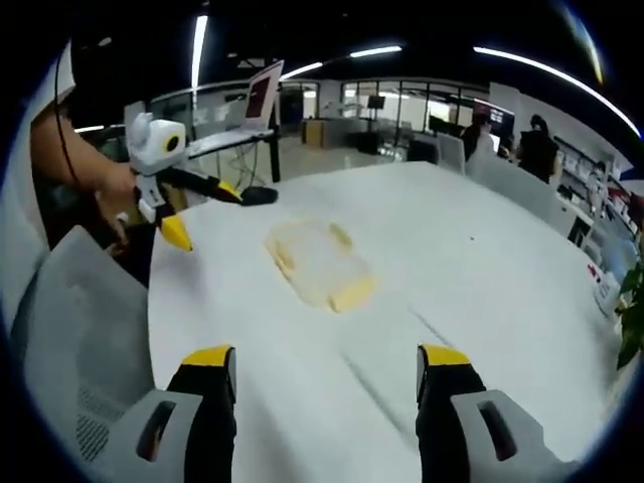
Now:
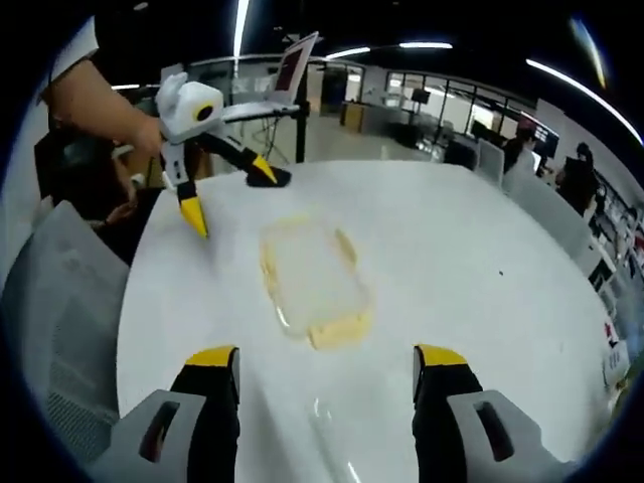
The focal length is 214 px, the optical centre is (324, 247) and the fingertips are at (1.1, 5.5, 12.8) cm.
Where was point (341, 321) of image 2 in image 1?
[351, 289]
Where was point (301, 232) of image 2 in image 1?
[300, 233]
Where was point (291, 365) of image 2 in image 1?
[319, 327]
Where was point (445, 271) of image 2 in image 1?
[427, 244]
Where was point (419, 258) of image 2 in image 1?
[403, 237]
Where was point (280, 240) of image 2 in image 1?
[288, 239]
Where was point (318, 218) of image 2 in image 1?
[311, 221]
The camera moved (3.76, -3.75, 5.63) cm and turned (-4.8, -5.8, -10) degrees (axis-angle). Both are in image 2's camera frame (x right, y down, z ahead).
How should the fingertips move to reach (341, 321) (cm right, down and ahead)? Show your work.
Same point in image 1: (351, 289)
Lens distortion: small
Without the rotation = (351, 289) rotated by (4.8, 5.8, 10) degrees = (367, 277)
Disparity in y = 277 − 321 = -44 px
Pixels from centre = 277 − 247 = 30 px
Depth = (focal length × move down − pixels from centre × move ahead) / disparity = (214 × (-3.75) − 30 × 5.63) / (-44) = (-802.5 − 168.9) / (-44) = -971.4 / (-44) = 22.1 cm
Right of the camera ≈ 1.7 cm
Down from the camera ≈ 8.0 cm
From the fingertips = (right, down, depth) − fingertips = (1.7, 8.0, 22.1) − (1.1, 5.5, 12.8) = (0.6, 2.5, 9.3) cm
Between the fingers? no
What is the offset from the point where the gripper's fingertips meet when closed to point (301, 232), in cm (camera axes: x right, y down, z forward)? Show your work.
Same point in image 1: (300, 233)
Lens distortion: small
Without the rotation = (300, 233) rotated by (4.8, 5.8, 10) degrees = (326, 213)
Disparity in x = 326 − 301 = 25 px
Pixels from centre = 326 − 324 = 2 px
Depth = (focal length × move right − pixels from centre × move ahead) / disparity = (214 × 3.76 − 2 × 5.63) / 25 = (804.64 − 11.26) / 25 = 793.38 / 25 = 31.7 cm
Right of the camera ≈ -3.5 cm
Down from the camera ≈ -2.1 cm
From the fingertips = (right, down, depth) − fingertips = (-3.5, -2.1, 31.7) − (1.1, 5.5, 12.8) = (-4.6, -7.6, 18.9) cm
Between the fingers? no
